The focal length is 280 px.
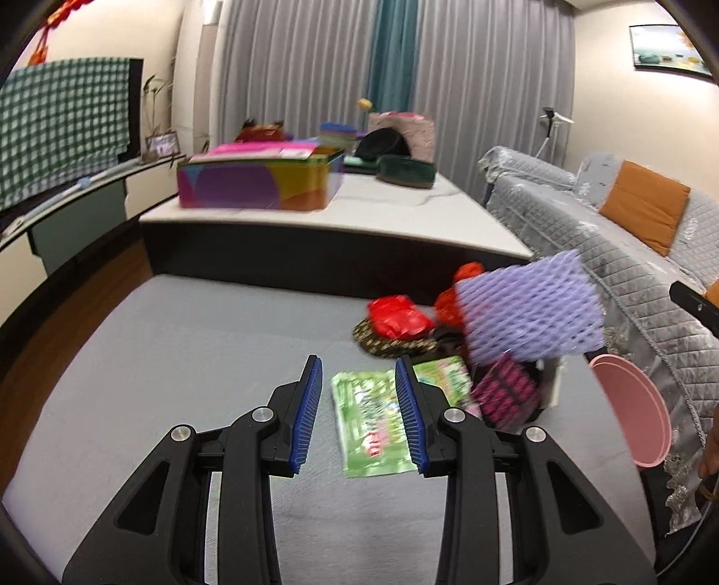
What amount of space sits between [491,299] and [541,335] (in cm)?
6.0

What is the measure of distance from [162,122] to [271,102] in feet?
2.834

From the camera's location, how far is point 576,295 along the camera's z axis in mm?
194

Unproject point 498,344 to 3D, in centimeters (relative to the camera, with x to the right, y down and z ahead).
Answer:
(12.4, 4.6, 22.4)

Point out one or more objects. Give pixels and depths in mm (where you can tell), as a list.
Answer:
- grey table [180,360]: 252 mm
- blurred lilac foam net [530,306]
- glossy green wrapper [373,419]: 224 mm
- smooth pink basin [638,410]

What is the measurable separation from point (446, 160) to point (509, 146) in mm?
579

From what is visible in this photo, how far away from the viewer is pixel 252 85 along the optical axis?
1.608 m

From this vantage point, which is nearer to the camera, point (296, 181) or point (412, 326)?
point (412, 326)

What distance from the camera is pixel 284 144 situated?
0.414 meters

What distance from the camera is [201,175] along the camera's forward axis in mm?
330

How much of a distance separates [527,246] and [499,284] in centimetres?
110.2

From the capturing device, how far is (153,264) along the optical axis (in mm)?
370

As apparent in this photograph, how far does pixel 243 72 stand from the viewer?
5.048ft

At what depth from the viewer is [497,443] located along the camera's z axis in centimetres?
6.7

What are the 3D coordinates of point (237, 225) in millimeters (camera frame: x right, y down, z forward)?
(-162, -90, 332)

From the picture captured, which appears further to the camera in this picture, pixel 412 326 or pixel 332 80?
pixel 332 80

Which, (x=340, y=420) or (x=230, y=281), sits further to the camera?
(x=230, y=281)

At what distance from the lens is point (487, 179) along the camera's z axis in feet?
4.926
